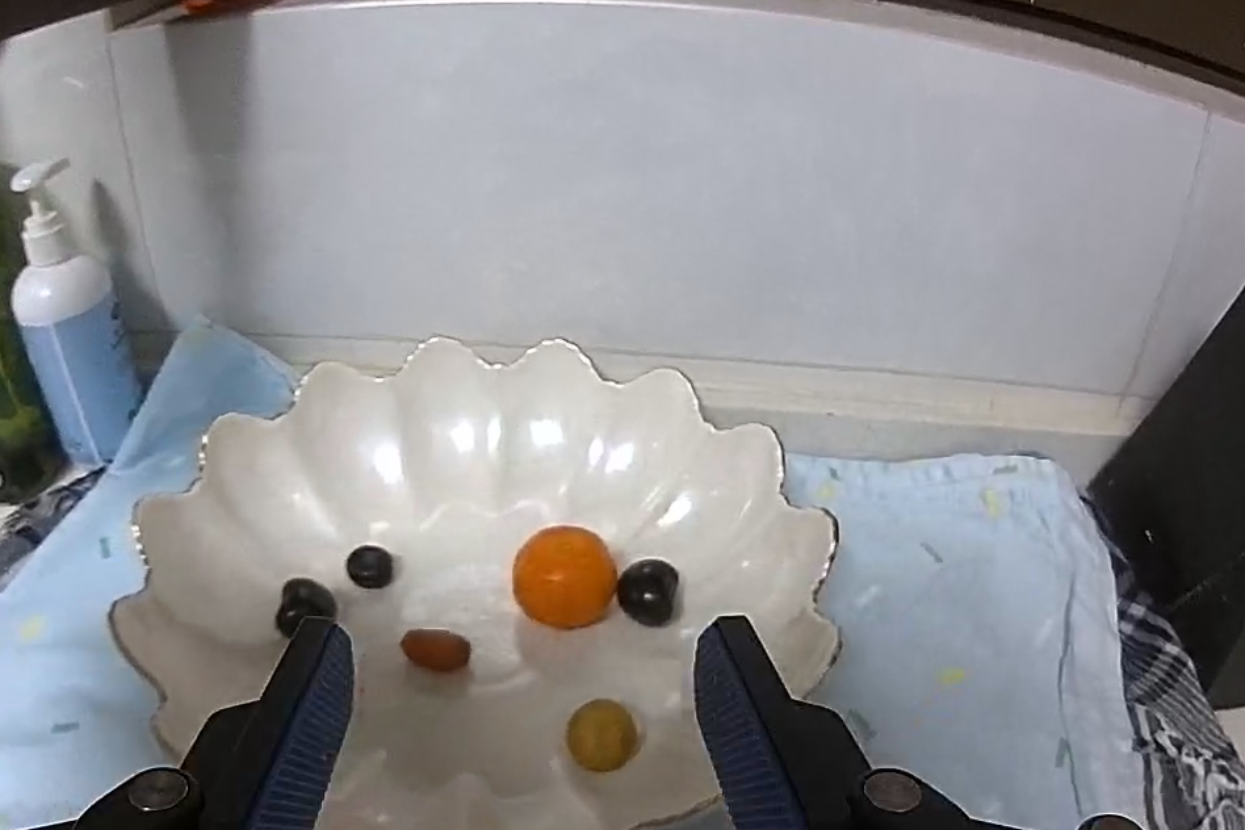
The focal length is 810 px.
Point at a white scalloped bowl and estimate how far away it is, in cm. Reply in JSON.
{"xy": [443, 462], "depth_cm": 41.6}
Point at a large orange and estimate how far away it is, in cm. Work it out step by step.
Pixel: (560, 569)
Opposite edges: (512, 577), (616, 577)
Span in the image = 616 - 512 = 104 px
Physical span ~ 4.4 cm
Distance = focal length * physical span / span in the image = 810 * 4.4 / 104 = 34.3 cm
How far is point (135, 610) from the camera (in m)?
0.279
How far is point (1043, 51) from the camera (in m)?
0.318
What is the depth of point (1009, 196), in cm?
34.8
